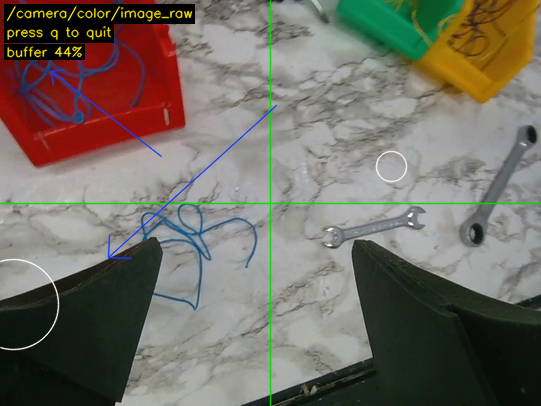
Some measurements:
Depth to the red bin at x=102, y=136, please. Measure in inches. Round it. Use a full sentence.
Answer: The distance from the camera to the red bin at x=102, y=136 is 10 inches.
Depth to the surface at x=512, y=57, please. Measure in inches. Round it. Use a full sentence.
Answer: From the viewpoint of this photo, the surface at x=512, y=57 is 16 inches away.
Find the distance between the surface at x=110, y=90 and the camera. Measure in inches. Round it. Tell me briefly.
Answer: The surface at x=110, y=90 sits 11 inches from the camera.
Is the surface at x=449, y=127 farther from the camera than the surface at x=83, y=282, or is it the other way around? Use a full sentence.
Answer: Of the surface at x=449, y=127 and the surface at x=83, y=282, the more remote from the camera is the surface at x=449, y=127.
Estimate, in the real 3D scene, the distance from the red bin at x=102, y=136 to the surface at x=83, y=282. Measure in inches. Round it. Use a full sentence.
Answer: The straight-line distance between the red bin at x=102, y=136 and the surface at x=83, y=282 is 8 inches.
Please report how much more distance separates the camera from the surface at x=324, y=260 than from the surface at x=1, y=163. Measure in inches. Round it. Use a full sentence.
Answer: How much farther the surface at x=324, y=260 is than the surface at x=1, y=163 from the camera: 4 inches.
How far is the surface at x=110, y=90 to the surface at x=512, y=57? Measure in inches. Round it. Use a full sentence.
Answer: The 3D distance between the surface at x=110, y=90 and the surface at x=512, y=57 comes to 18 inches.
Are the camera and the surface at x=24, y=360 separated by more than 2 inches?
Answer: Yes.
